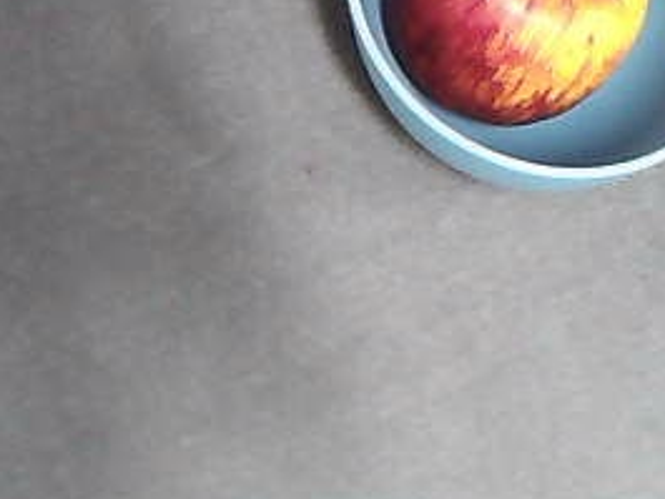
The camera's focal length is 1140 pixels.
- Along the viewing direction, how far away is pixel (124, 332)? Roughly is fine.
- approximately 33 centimeters
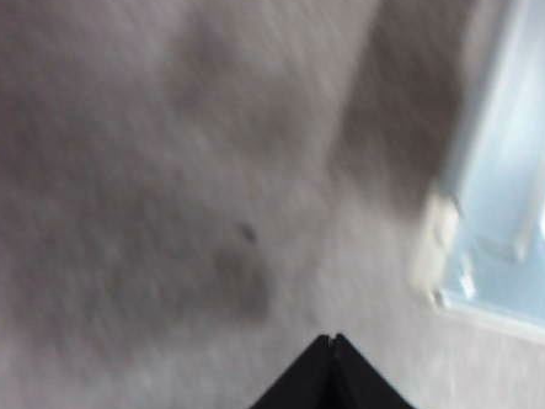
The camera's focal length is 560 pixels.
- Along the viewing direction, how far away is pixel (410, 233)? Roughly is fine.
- approximately 16 centimeters
